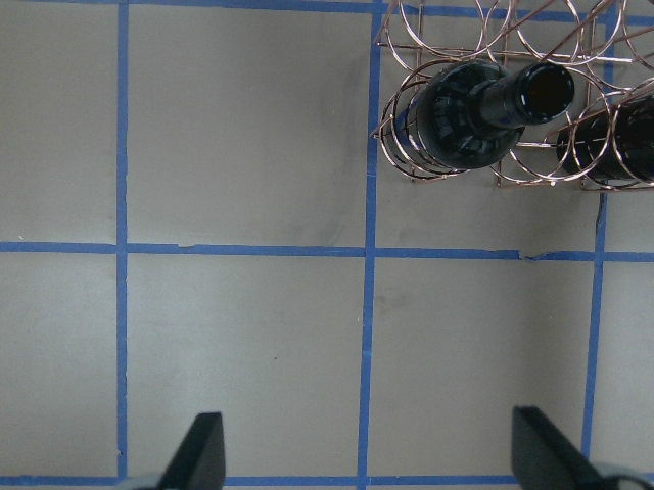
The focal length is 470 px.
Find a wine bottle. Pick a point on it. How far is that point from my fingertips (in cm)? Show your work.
Where the fingertips would meet: at (365, 419), depth: about 16.0 cm
Wine bottle: at (468, 116), depth: about 28.3 cm
Ahead = object depth - fingertip depth = 28.3 - 16.0 = 12.3 cm
Right of the fingertips: about 7.0 cm
Down from the fingertips: about -13.5 cm
Total distance = sqrt(ahead^2 + right^2 + down^2) = sqrt(12.3^2 + 7.0^2 + (-13.5)^2) = 19.6 cm
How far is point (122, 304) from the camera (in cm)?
46.6
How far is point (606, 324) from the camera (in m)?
0.490
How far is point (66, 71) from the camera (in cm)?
44.8
